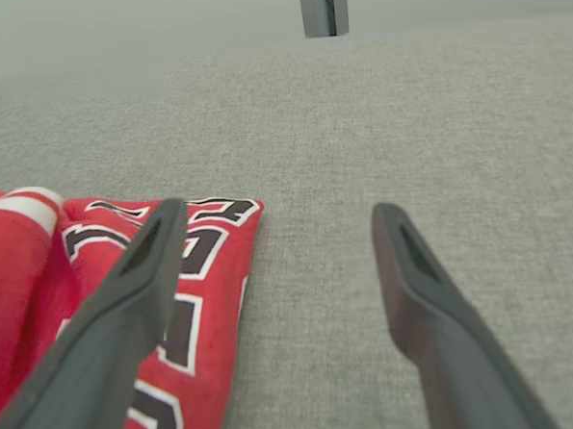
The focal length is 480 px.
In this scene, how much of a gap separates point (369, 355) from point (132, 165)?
0.558ft

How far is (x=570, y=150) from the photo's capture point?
21.2 cm

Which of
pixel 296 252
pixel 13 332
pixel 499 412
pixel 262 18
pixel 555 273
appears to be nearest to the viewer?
pixel 499 412

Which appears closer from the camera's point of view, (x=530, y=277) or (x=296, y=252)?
(x=530, y=277)

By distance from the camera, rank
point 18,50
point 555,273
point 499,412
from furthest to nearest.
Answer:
point 18,50, point 555,273, point 499,412

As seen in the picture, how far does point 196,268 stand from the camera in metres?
0.160

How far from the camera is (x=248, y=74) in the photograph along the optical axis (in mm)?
328

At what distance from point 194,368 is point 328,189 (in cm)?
10.9

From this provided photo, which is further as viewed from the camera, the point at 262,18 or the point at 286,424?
the point at 262,18

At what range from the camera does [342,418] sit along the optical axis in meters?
0.144

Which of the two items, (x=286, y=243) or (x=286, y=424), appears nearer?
(x=286, y=424)

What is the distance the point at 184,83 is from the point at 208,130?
78 millimetres

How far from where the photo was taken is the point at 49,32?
2.357 feet

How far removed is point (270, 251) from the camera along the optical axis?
19.5 cm

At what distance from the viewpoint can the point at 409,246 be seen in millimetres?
93

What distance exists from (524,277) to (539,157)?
0.072 meters

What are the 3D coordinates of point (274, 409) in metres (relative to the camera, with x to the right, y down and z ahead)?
(-0.004, 0.060, 0.149)

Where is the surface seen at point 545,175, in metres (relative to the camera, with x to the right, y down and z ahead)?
(0.111, -0.017, 0.202)

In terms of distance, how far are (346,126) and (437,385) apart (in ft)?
0.644

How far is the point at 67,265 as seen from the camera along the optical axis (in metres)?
0.160

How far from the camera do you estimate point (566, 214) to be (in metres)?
0.184

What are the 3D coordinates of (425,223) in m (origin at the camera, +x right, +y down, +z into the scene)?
(0.056, 0.003, 0.192)

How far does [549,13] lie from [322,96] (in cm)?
47.8
